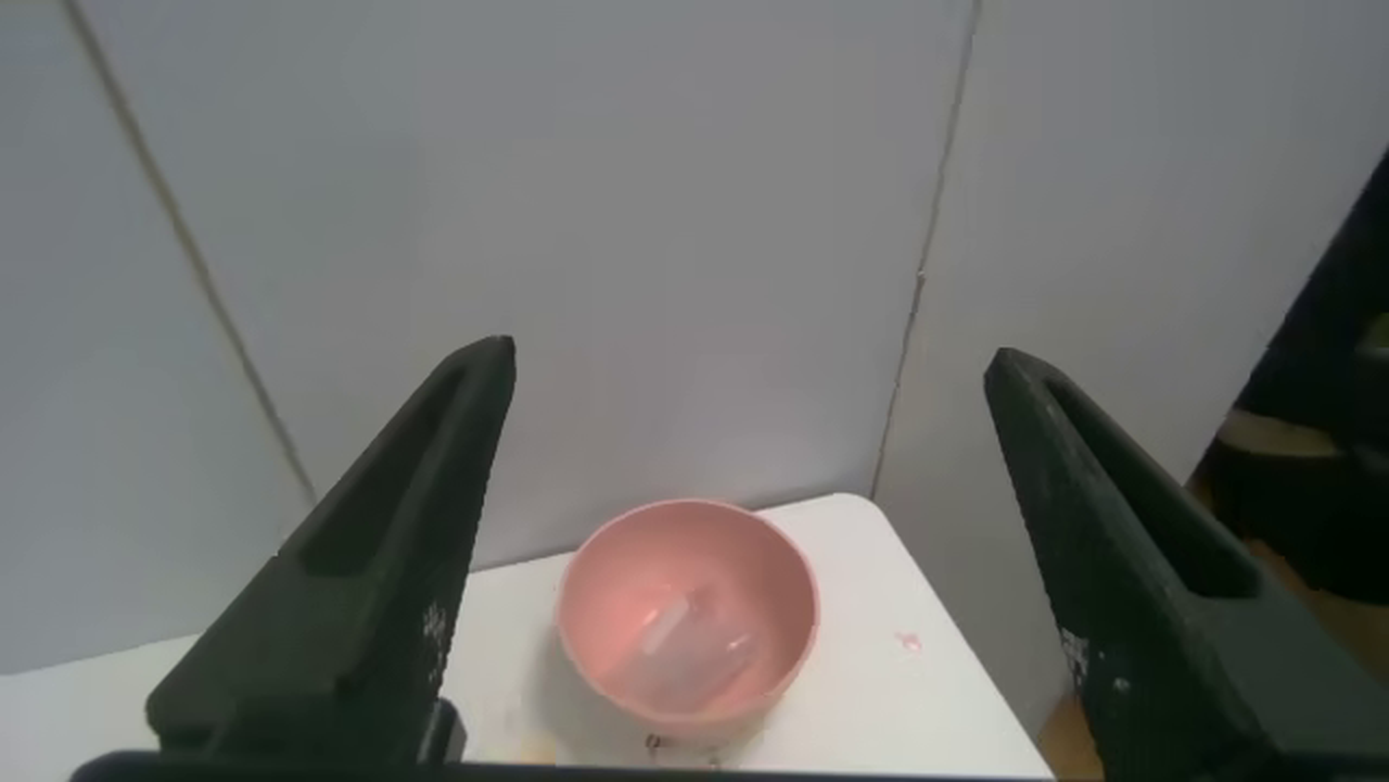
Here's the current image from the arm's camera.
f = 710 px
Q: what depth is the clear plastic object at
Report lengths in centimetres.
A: 43.4 cm.
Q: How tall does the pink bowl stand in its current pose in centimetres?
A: 7.1 cm.
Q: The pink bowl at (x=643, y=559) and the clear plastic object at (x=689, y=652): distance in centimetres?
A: 6.4 cm.
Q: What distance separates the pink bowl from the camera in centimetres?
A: 45.2 cm.
